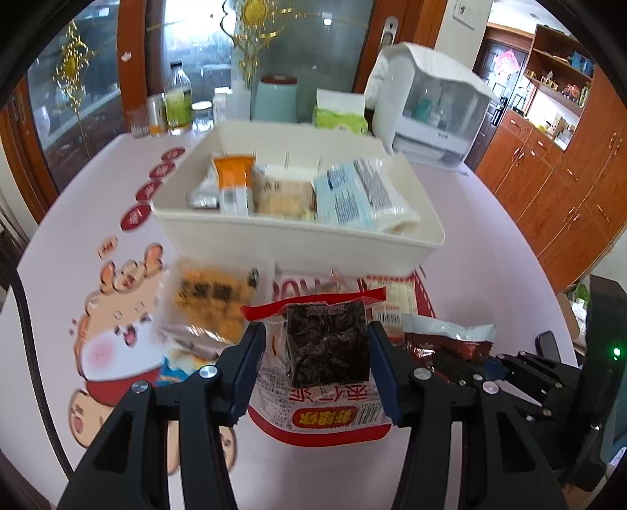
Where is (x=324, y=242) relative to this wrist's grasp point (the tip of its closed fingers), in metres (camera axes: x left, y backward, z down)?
(-0.012, -0.098, -0.057)

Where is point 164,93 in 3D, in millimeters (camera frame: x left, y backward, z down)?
(364, -396, -427)

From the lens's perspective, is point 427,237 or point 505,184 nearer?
point 427,237

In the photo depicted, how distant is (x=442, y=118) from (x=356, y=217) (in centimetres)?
40.9

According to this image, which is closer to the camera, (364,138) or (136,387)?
(136,387)

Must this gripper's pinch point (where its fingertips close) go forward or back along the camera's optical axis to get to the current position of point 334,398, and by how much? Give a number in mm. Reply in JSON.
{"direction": "back", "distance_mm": 26}

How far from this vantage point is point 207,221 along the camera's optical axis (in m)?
0.204

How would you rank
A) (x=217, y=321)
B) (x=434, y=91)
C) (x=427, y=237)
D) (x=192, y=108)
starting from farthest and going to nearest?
(x=192, y=108) → (x=434, y=91) → (x=427, y=237) → (x=217, y=321)

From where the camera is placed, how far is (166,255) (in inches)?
10.52

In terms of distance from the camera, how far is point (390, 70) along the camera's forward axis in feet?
1.360

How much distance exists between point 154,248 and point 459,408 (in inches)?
13.43

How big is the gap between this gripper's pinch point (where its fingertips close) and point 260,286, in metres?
0.104

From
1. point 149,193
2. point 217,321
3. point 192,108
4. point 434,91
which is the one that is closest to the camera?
point 217,321

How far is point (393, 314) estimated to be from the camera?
9.86 inches

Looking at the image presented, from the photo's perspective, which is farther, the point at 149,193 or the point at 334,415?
the point at 149,193

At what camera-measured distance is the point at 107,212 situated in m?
0.295

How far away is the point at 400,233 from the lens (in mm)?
294

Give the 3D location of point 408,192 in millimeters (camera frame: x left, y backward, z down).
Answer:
(-138, -313, -105)

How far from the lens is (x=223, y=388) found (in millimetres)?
73

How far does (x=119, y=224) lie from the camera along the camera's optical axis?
0.932ft

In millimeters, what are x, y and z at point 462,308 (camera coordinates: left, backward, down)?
(-211, -288, 59)

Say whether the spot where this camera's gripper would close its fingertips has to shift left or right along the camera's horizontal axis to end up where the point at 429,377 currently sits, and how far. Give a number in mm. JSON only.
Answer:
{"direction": "right", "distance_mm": 43}

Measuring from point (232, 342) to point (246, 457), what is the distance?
0.356 feet

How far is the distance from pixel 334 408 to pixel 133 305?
0.247 metres

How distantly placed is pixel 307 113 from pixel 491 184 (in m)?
1.932

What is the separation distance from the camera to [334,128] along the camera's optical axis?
1.630 ft

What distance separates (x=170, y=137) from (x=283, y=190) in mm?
397
